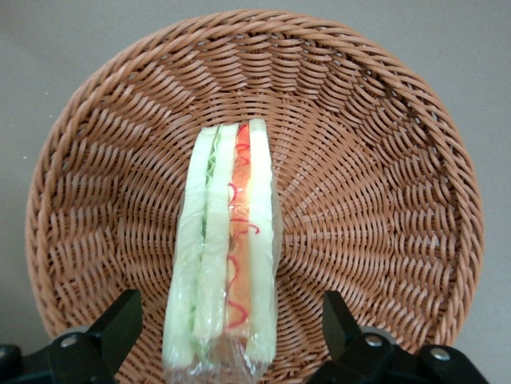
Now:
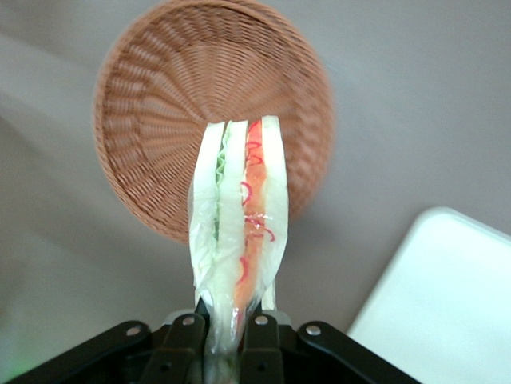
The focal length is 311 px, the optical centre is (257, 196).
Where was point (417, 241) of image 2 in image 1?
out of view
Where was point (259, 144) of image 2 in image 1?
moved
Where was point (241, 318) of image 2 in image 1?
moved
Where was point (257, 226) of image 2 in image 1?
moved
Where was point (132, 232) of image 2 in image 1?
hidden
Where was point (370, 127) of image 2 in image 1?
[478, 284]
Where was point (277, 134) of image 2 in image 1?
moved
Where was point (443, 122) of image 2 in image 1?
out of view
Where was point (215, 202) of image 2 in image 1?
moved
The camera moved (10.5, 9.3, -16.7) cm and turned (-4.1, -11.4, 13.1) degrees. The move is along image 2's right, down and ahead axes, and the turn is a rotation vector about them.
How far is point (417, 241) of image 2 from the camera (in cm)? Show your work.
In image 1: out of view, so can't triangulate
Depth by eye ~ 40.3 cm
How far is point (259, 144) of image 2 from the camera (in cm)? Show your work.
In image 1: it moved, so can't triangulate
Depth by eye ~ 17.8 cm
